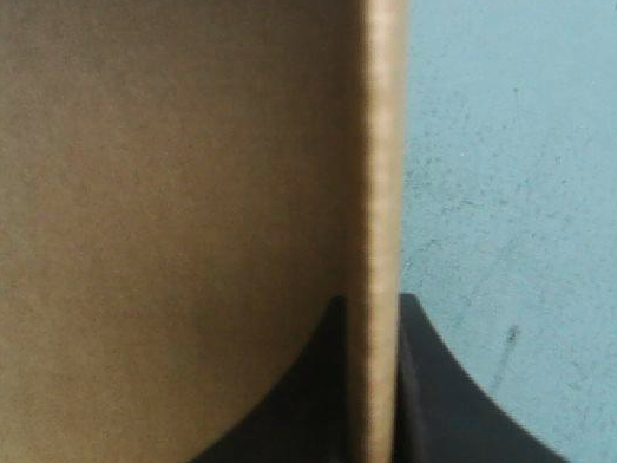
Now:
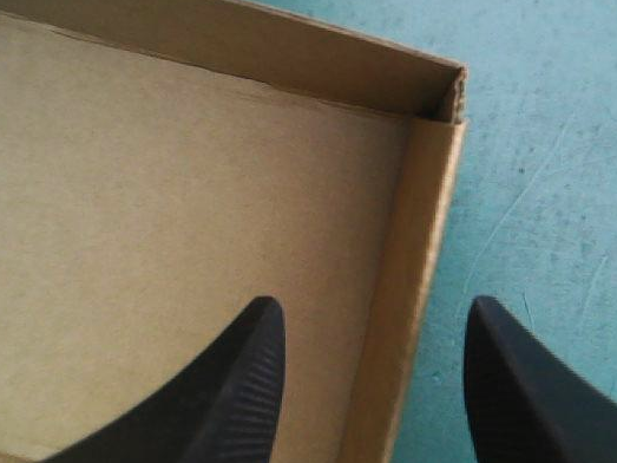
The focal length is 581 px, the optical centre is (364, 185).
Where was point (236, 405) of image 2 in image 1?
on the gripper
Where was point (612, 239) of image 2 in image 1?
[415, 249]
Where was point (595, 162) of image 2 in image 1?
[408, 196]
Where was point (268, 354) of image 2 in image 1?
on the gripper
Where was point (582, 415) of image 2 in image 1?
on the gripper
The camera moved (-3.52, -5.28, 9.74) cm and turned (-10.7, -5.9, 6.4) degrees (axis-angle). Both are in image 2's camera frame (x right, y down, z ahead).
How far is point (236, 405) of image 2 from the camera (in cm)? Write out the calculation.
Match in image 1: it moves with the camera, so can't triangulate
Depth by eye ~ 8.6 cm
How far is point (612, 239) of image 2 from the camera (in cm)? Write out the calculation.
Match in image 1: (415, 249)
Lens distortion: small
Corrected for the turn = (415, 249) rotated by (10.7, 5.9, -6.4) degrees = (477, 131)
Disparity in x = 477 - 612 = -135 px
Pixels from centre = 477 - 364 = 113 px
Depth = (focal length * move right - pixels from centre * move ahead) / disparity = (581 * (-3.52) - 113 * 9.74) / (-135) = (-2045.12 - 1100.62) / (-135) = -3145.74 / (-135) = 23.3 cm
